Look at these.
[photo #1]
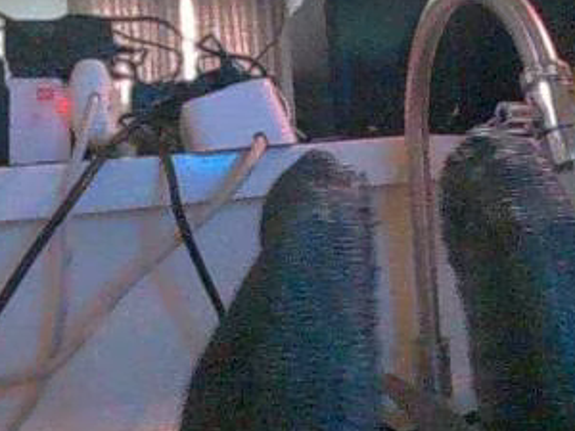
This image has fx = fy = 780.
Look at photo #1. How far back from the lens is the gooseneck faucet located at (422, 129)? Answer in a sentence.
The gooseneck faucet located at (422, 129) sits about 20.6 in away.
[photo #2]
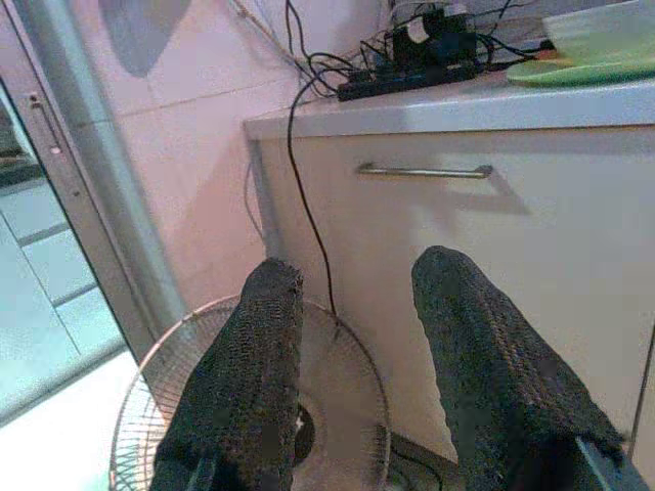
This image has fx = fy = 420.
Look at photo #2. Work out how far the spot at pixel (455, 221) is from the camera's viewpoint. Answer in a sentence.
I'd say 22.2 in.
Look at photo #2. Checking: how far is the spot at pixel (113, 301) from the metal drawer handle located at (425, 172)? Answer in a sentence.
It comes to 24.3 in.
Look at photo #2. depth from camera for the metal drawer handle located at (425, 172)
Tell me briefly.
21.3 in.
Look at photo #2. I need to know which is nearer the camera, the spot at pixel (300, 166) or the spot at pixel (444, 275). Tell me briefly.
The spot at pixel (444, 275).
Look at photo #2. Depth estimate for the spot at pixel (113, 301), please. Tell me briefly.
Roughly 30.5 in.
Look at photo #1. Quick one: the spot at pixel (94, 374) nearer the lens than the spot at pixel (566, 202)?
no
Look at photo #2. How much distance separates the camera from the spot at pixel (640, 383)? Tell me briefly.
About 19.5 in.
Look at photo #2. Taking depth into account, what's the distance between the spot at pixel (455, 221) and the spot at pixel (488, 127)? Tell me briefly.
About 5.5 in.
